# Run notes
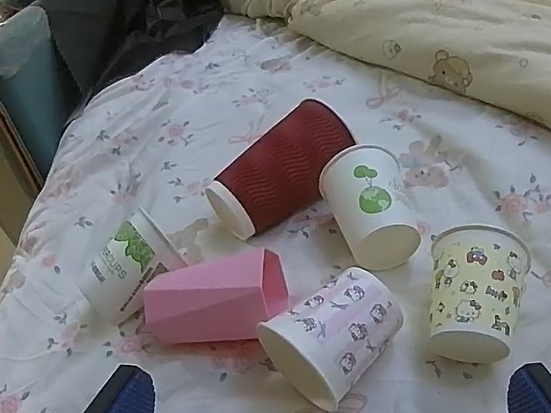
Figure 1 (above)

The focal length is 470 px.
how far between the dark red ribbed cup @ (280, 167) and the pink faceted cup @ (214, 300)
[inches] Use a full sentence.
A string stretched from the dark red ribbed cup @ (280, 167) to the pink faceted cup @ (214, 300) would measure 5.6 inches.

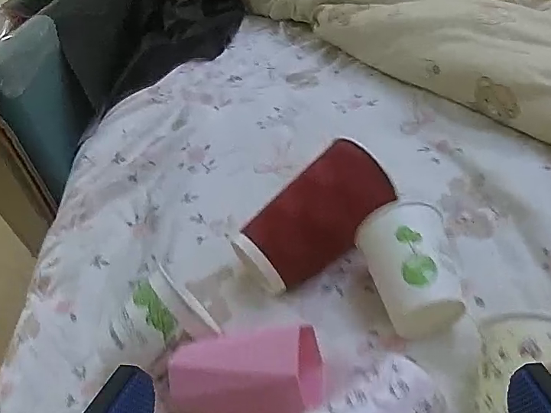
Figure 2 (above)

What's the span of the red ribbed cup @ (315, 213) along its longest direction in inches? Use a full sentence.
In real life, the red ribbed cup @ (315, 213) is about 5.1 inches long.

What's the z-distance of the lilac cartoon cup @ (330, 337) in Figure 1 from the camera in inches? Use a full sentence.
The lilac cartoon cup @ (330, 337) in Figure 1 lies at roughly 10.2 inches from the camera.

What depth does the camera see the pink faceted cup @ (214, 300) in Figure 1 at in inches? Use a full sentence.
Seen from the camera, the pink faceted cup @ (214, 300) in Figure 1 lies at a depth of 12.2 inches.

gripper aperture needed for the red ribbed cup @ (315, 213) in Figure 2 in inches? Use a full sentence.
Width-wise, the red ribbed cup @ (315, 213) in Figure 2 comes in at 2.9 inches.

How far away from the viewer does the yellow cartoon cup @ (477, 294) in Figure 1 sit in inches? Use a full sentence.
The yellow cartoon cup @ (477, 294) in Figure 1 is at a depth of 10.5 inches.

